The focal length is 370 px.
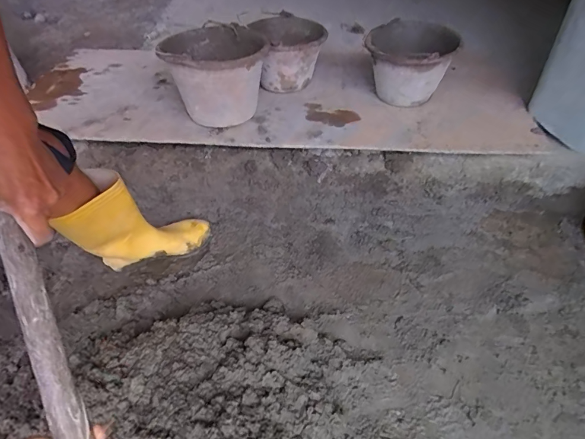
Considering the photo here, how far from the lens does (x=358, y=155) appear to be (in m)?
0.97

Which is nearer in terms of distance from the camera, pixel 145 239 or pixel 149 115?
pixel 145 239

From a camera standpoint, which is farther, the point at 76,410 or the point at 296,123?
the point at 296,123

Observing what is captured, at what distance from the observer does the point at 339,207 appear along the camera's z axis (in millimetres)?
1011

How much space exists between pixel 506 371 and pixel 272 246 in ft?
2.01

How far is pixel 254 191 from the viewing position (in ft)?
3.33

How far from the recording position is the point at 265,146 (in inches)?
37.84

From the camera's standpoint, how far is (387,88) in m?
1.02

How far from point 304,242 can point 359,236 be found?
15.2 centimetres

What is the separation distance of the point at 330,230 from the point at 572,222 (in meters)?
0.67

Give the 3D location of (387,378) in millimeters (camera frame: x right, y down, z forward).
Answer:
(207, 346, 811)

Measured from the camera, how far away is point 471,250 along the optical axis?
1012 millimetres

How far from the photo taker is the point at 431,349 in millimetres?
850

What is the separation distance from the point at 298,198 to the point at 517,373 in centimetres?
64.5

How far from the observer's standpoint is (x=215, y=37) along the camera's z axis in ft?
3.25

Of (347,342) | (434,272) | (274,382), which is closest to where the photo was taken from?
(274,382)

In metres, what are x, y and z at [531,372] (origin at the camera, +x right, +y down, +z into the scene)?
(0.520, 0.332, 0.813)

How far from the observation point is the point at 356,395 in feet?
2.61

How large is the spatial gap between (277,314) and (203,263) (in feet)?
0.81

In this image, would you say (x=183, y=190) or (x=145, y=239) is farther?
(x=183, y=190)

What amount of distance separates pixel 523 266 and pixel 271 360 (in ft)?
2.32

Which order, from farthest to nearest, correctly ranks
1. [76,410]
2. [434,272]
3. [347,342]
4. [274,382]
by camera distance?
[434,272], [347,342], [274,382], [76,410]

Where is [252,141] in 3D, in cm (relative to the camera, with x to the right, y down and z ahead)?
(-10.3, -20.0, 95.8)
